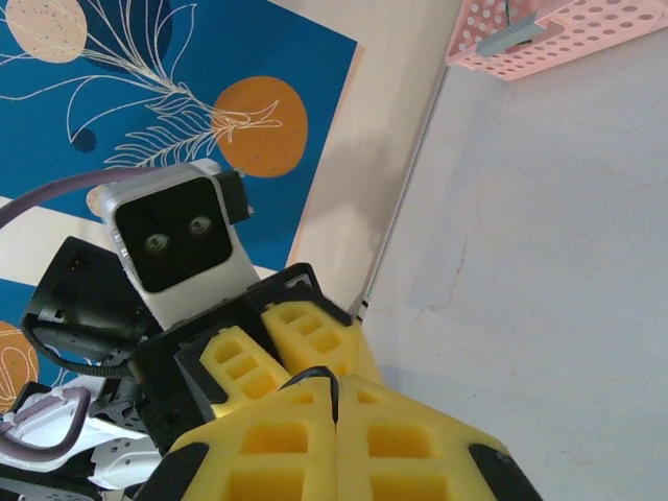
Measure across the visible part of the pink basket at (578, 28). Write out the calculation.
Physical span ~ 17.2 cm
Edges: (451, 40), (627, 40)
Span in pixels = 627 - 451 = 176 px
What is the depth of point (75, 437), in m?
0.326
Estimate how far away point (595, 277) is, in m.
0.301
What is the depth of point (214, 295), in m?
0.182
